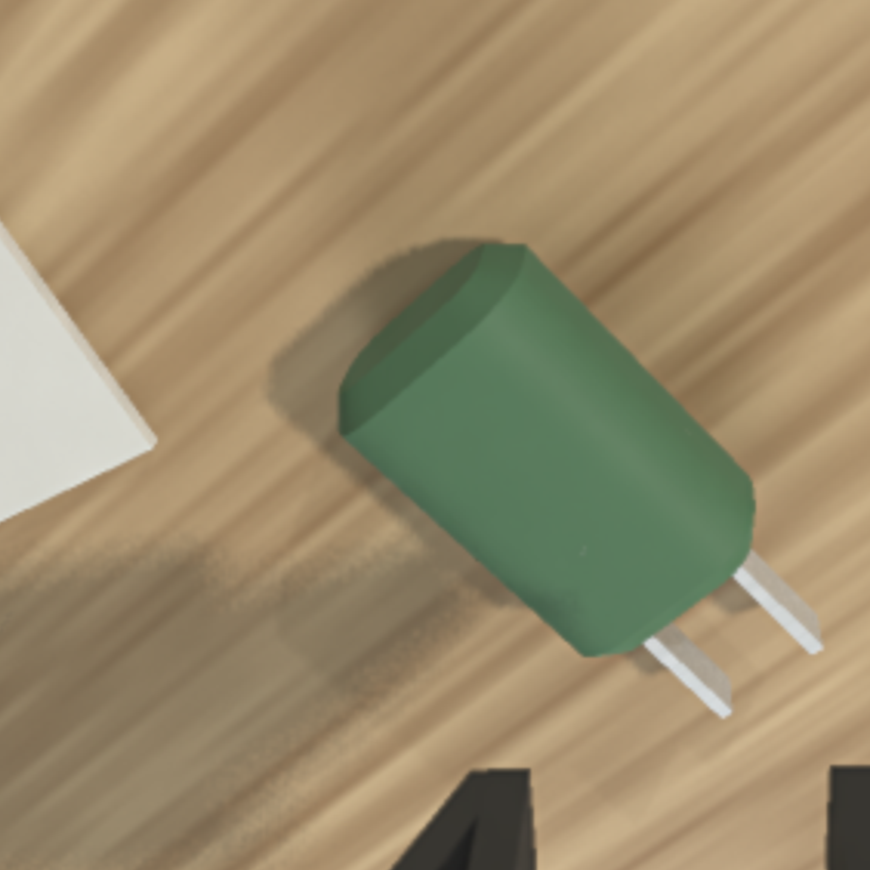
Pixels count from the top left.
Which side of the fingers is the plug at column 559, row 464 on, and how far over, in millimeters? Left: 11 mm
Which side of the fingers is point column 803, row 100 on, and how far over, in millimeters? Right: 12 mm
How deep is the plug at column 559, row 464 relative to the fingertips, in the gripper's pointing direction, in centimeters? 3.8 cm
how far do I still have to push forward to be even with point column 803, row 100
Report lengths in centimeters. 5.7 cm
